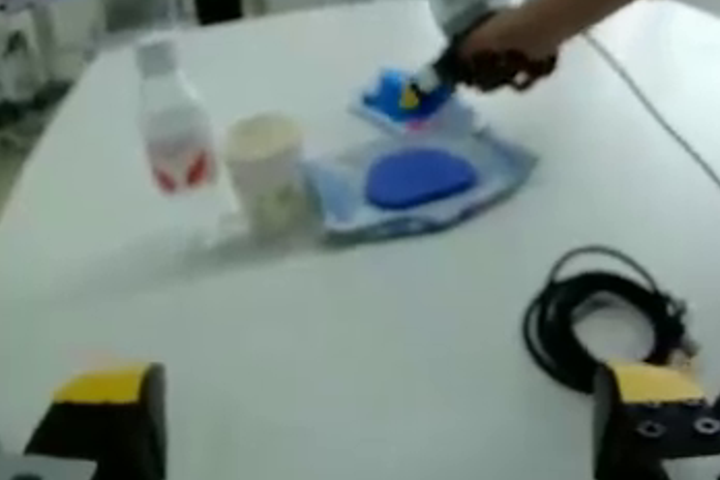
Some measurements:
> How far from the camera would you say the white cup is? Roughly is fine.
326 millimeters
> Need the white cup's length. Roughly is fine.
100 millimeters
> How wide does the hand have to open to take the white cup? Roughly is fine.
56 millimeters
